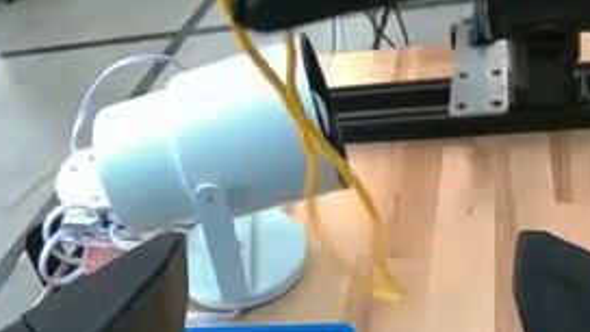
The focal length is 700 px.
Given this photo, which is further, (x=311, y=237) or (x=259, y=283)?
(x=311, y=237)

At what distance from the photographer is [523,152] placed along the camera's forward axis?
1.914 ft

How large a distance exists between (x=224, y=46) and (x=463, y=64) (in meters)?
2.441

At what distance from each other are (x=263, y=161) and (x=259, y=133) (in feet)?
0.059

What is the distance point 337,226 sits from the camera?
56.6cm

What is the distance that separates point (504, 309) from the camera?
1.508 feet

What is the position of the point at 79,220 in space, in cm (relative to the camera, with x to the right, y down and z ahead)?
(-16.5, 4.1, 53.8)

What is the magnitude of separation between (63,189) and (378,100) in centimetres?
30.0

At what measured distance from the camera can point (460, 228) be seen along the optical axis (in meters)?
0.530

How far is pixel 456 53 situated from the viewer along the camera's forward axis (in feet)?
2.293

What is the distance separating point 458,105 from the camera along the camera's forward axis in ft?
2.044

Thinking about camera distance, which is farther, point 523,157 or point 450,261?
point 523,157

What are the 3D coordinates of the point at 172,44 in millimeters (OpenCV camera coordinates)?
(-558, -554, 3173)

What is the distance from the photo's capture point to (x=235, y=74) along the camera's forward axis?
0.441 meters

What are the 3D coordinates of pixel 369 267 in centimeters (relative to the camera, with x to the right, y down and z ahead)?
(5.5, 7.4, 52.0)

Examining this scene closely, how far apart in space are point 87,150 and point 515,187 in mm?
374

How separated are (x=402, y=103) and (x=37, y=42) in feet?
10.848

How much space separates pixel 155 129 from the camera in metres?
0.443

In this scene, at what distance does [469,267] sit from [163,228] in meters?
0.213

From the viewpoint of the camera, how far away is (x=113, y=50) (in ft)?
10.682
